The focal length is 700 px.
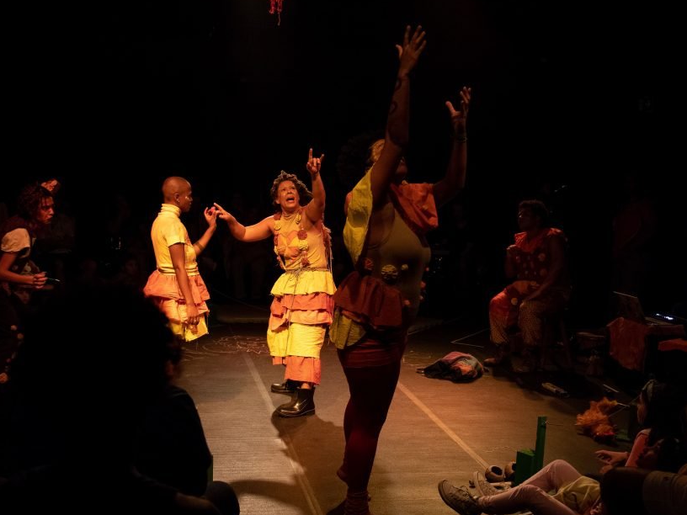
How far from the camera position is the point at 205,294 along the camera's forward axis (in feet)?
17.2

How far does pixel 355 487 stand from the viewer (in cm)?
324

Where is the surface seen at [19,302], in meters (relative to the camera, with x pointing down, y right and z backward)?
(0.34, -2.44, -5.22)

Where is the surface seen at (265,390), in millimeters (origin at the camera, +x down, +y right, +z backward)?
(1093, -642, -5719)

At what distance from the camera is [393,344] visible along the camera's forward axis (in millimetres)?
3225

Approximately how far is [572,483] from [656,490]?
680 millimetres

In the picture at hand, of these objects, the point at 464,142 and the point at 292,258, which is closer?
the point at 464,142

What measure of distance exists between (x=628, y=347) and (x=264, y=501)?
10.8 feet

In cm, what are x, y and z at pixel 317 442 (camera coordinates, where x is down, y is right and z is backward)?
(120, -17, -451)

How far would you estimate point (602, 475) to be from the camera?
9.76ft

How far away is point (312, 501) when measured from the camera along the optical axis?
11.9ft

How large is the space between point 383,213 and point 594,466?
2.37m

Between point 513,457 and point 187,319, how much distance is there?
8.01 feet

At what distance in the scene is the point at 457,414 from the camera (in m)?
5.22

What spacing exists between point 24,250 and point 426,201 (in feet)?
10.2

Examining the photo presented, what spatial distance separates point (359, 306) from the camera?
3.14 m

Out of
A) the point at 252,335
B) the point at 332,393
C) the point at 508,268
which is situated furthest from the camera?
the point at 252,335

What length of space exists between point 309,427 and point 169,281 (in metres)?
1.47

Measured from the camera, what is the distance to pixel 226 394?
18.3ft

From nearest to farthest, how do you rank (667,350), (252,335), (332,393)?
(667,350), (332,393), (252,335)

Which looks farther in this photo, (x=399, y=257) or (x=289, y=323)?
(x=289, y=323)

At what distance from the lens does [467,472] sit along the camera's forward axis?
4.06m
